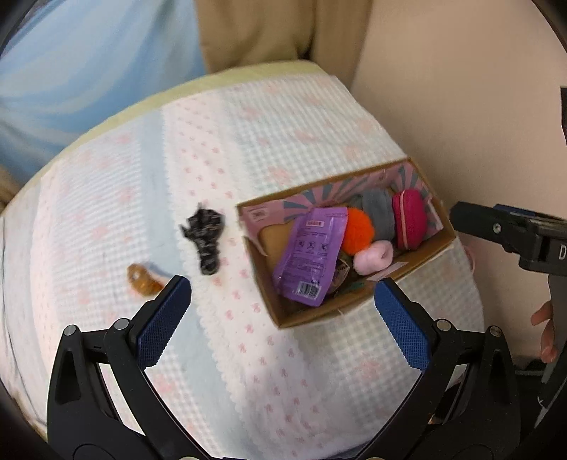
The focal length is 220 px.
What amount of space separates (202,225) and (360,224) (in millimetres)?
238

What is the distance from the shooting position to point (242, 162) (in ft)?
1.31

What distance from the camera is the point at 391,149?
1.390 feet

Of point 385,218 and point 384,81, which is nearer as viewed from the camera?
point 385,218

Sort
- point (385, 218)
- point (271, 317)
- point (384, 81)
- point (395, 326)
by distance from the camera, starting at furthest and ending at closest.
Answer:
1. point (384, 81)
2. point (385, 218)
3. point (271, 317)
4. point (395, 326)

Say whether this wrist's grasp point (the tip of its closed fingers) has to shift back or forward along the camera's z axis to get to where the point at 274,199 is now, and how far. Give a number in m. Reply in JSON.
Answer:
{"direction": "forward", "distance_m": 0.143}

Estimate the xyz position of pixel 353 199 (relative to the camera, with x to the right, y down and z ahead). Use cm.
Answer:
(11.1, -3.5, 32.9)

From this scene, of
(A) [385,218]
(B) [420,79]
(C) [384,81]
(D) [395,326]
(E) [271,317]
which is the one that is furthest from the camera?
(C) [384,81]

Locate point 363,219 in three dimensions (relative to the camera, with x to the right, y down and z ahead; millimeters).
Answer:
(114, -2, 293)

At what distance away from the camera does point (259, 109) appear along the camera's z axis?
1.503 ft

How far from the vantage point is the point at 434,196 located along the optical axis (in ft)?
0.93

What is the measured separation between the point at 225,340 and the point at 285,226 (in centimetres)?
20.1

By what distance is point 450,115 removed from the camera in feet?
1.22

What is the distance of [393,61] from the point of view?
44.7 cm

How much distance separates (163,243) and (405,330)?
36.9 cm

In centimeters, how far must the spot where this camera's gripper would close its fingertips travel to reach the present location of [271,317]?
11.1

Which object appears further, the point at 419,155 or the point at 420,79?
the point at 419,155

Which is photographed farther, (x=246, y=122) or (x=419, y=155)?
(x=419, y=155)

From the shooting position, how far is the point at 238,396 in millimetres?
243

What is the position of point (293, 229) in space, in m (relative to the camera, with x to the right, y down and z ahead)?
(0.017, 0.012, 0.334)

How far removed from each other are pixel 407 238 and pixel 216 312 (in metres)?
0.31

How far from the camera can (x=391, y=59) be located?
1.481ft

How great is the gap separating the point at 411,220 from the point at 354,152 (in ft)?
0.64

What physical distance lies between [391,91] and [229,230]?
62.2cm

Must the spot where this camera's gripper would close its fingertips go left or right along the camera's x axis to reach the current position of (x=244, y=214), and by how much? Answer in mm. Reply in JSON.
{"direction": "left", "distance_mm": 48}

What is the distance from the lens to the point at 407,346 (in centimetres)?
6.9

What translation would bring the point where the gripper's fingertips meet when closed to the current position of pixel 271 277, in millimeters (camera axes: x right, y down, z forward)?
(-16, 46, 173)
